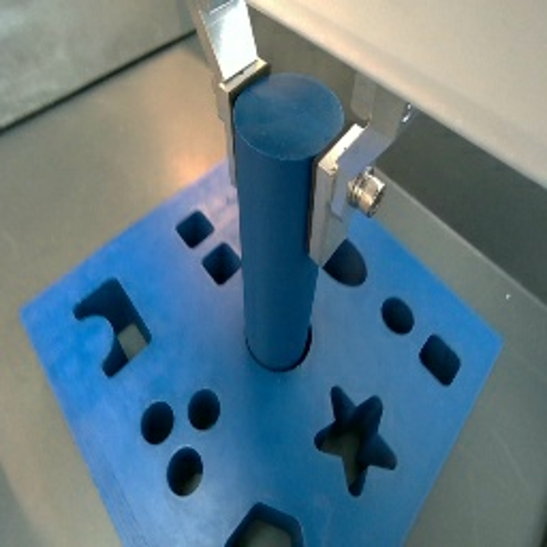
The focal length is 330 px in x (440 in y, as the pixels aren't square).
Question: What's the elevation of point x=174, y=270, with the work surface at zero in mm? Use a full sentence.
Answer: Relative to the work surface, the height of point x=174, y=270 is 50 mm.

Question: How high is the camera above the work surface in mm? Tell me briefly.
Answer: The lens's height over the work surface is 239 mm.

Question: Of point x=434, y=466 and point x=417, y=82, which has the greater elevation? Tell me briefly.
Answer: Of point x=434, y=466 and point x=417, y=82, point x=417, y=82 is higher.

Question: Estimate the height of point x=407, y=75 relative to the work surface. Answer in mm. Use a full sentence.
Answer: Relative to the work surface, the height of point x=407, y=75 is 199 mm.

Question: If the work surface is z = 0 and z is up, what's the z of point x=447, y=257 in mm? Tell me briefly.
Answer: Point x=447, y=257 is 0 mm above the work surface.

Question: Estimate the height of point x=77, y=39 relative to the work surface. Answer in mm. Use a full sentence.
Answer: Relative to the work surface, the height of point x=77, y=39 is 33 mm.

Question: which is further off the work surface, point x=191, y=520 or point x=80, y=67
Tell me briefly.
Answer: The one that's higher is point x=191, y=520.

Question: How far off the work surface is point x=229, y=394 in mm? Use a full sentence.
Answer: Measured up from the work surface, point x=229, y=394 is at 49 mm.

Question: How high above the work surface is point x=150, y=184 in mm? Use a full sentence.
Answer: Measured up from the work surface, point x=150, y=184 is at 0 mm.

